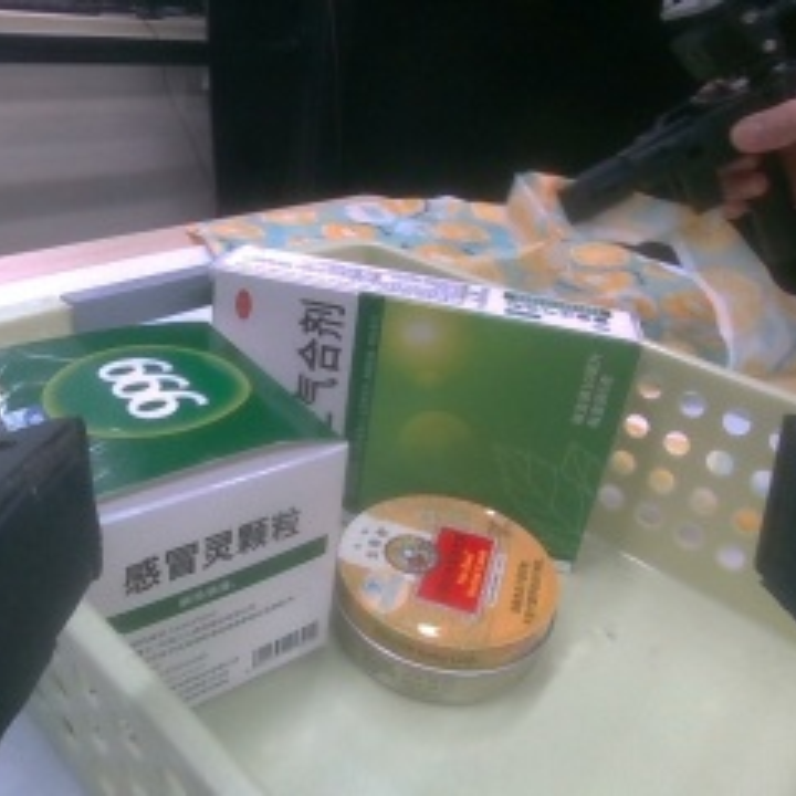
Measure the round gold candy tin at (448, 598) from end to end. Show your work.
Real size ~ 6.5 cm
Endpoints: (339, 598), (555, 598)
Apparent size = 555 - 339 = 216 px
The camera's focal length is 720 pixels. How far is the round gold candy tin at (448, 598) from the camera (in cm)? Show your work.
Depth = focal length * real size / apparent size = 720 * 6.5 / 216 = 21.7 cm
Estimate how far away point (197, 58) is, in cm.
133.4
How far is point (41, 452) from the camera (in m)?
0.08
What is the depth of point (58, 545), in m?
0.08
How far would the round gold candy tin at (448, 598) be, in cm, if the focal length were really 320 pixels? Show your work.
Depth = focal length * real size / apparent size = 320 * 6.5 / 216 = 9.6 cm
